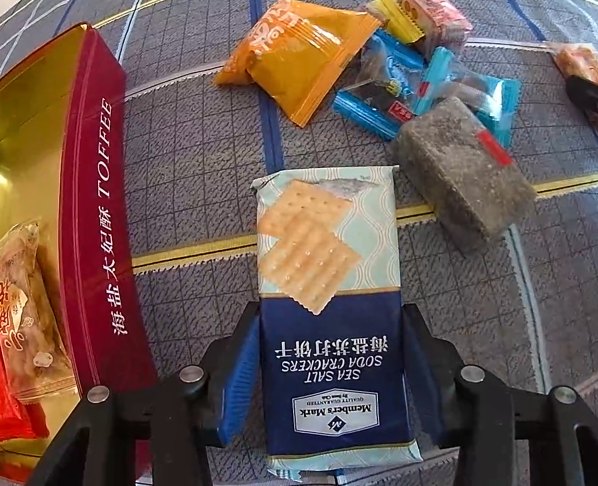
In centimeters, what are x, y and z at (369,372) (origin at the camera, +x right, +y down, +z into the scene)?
(2.3, 4.4, 10.3)

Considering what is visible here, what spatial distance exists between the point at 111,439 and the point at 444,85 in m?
0.180

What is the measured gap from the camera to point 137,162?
15.8cm

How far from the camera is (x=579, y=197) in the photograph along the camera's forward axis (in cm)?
13.1

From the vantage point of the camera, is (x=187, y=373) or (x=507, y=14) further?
(x=507, y=14)

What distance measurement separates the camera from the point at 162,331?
136 mm

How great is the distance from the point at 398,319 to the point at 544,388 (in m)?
0.092

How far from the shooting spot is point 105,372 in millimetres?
96

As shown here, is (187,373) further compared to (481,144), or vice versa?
(481,144)

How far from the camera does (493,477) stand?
0.041 meters

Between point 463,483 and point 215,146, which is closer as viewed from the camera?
point 463,483

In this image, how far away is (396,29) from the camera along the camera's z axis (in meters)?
0.145

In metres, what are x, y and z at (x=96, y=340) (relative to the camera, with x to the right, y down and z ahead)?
(-0.074, 0.035, 0.098)

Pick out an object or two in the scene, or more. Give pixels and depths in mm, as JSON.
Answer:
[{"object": "orange packet", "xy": [298, 52], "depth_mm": 133}, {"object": "grey block", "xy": [463, 175], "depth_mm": 113}, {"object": "pink packet", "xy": [434, 12], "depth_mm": 130}, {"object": "red toffee tin", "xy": [93, 164], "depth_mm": 126}]

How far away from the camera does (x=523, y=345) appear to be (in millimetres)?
119

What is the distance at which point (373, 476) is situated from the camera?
0.369ft

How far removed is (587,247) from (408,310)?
117mm

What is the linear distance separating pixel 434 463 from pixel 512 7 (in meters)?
0.313
